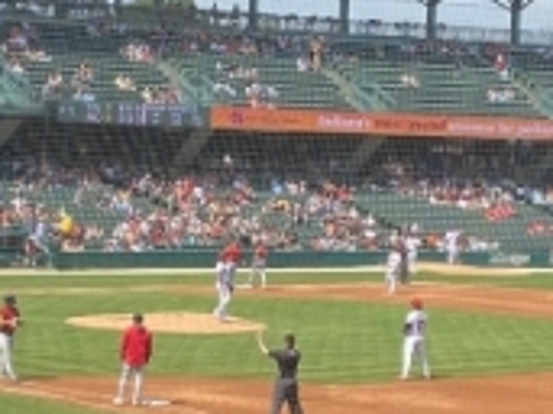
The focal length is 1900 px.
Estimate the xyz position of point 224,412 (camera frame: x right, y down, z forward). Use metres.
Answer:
(-0.70, 2.75, 25.44)

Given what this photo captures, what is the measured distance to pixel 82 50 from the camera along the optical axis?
208ft

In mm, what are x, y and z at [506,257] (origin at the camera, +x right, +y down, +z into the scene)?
(7576, 1660, 63508)

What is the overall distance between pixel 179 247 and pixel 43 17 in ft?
35.3

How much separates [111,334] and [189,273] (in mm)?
19526

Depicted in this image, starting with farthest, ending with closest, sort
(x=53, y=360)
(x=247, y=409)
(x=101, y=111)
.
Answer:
1. (x=101, y=111)
2. (x=53, y=360)
3. (x=247, y=409)

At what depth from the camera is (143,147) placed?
62.4m

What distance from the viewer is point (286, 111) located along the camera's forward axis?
6387cm

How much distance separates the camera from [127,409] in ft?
82.3

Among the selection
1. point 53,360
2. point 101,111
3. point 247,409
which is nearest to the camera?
point 247,409

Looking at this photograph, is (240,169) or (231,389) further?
(240,169)

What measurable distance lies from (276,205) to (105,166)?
585 cm

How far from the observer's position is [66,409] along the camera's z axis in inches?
975

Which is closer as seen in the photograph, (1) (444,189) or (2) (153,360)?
(2) (153,360)

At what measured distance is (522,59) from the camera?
2916 inches

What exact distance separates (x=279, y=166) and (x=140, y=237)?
30.5ft

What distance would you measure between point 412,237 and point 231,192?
20.7 feet

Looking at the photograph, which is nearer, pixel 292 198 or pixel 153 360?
pixel 153 360

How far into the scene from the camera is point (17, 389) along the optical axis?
87.9 feet

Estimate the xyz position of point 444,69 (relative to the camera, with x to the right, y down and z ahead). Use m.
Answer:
(6.19, -5.08, 70.79)

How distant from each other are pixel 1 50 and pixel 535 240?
1944cm

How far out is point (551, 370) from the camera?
32146 millimetres

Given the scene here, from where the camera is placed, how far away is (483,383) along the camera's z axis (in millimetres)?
29930
